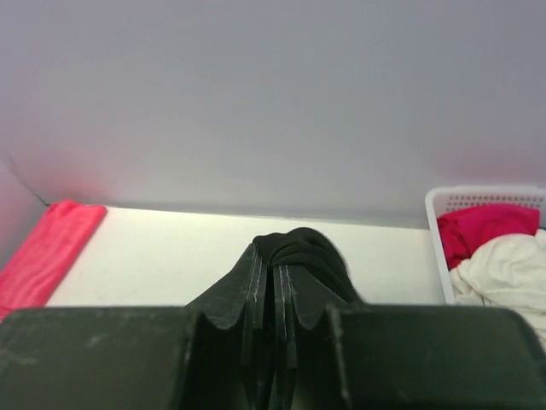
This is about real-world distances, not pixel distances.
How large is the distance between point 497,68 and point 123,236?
30.87 inches

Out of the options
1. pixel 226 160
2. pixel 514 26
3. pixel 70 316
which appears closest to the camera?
pixel 70 316

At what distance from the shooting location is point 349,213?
0.746 meters

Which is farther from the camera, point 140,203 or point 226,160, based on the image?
point 140,203

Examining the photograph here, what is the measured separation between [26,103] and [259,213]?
0.508 m

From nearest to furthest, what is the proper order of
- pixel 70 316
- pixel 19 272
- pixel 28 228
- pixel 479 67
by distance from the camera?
pixel 70 316 → pixel 479 67 → pixel 19 272 → pixel 28 228

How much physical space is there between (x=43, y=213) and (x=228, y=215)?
19.19 inches

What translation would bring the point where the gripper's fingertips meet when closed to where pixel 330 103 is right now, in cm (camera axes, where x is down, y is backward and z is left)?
(-17.7, -38.2, -9.7)

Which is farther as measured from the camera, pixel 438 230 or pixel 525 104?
pixel 438 230

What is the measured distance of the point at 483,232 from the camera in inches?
22.50

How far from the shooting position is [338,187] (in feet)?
2.236

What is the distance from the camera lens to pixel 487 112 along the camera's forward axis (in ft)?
1.654

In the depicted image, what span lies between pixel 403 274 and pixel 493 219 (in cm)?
18.5

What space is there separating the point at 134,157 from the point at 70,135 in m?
0.130

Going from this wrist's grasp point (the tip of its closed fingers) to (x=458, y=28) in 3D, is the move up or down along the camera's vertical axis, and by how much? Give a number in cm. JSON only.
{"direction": "up", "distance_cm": 24.0}

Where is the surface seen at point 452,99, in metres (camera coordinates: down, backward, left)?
(-0.155, -0.495, -0.270)

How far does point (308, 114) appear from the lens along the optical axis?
553mm

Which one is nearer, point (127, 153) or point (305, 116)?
point (305, 116)

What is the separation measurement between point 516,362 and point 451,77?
535 millimetres

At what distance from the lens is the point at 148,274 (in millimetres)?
714

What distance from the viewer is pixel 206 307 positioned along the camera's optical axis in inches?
2.98

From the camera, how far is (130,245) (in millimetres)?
769

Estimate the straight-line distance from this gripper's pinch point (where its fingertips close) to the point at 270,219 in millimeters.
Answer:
618

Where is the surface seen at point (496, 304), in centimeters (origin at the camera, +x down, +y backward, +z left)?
(15.5, -51.2, -34.8)

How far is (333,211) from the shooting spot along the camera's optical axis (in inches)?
29.33

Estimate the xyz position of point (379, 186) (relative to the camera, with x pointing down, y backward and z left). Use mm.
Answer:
(-34, -663, -213)

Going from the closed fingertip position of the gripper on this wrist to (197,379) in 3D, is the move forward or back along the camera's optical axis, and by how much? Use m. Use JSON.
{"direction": "back", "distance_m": 0.112}
